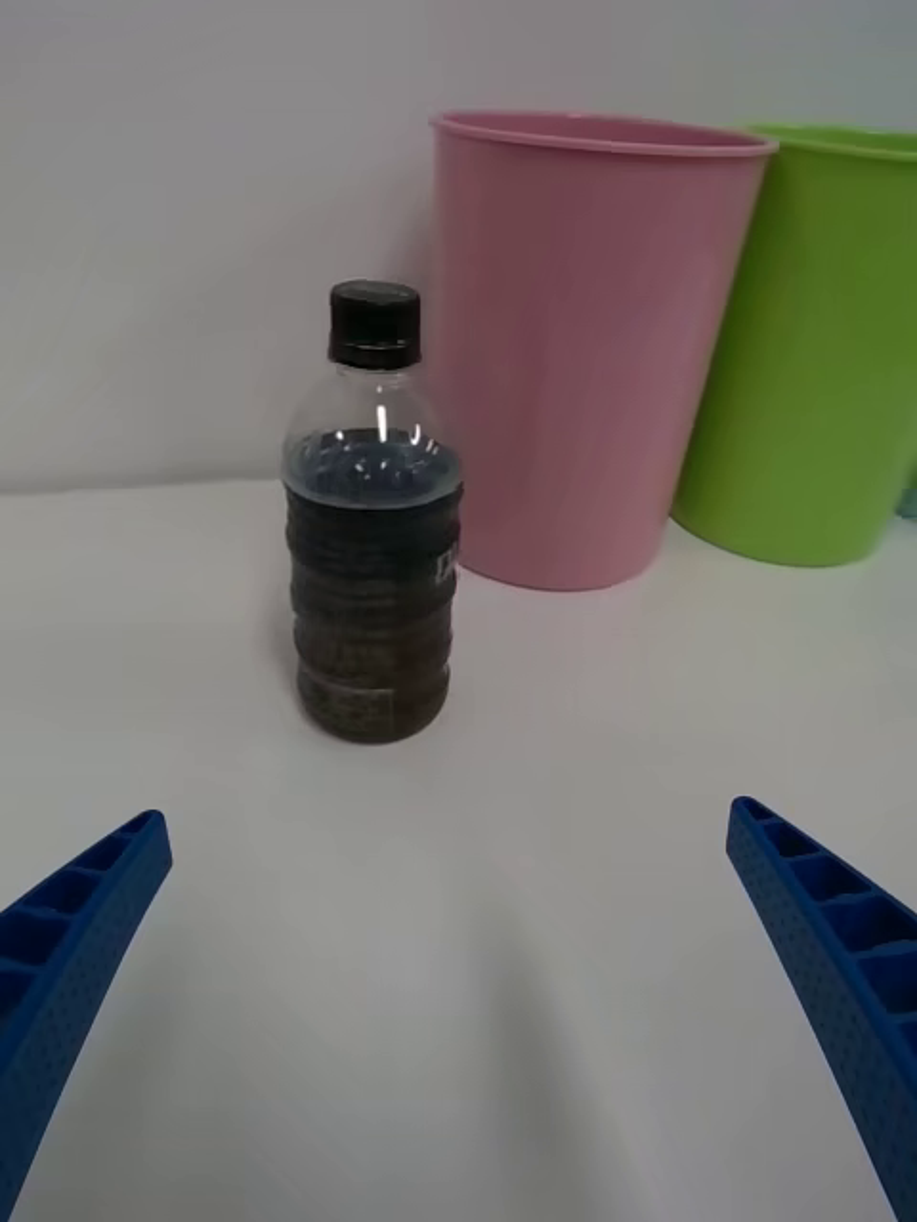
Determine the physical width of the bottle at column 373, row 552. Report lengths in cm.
~6.3 centimetres.

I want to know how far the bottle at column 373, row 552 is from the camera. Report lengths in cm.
~26.7 centimetres.

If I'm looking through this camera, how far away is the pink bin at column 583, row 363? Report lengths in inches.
~13.8 inches.

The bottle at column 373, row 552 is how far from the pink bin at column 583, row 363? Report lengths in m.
~0.156 metres.

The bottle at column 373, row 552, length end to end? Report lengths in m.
~0.181 metres.

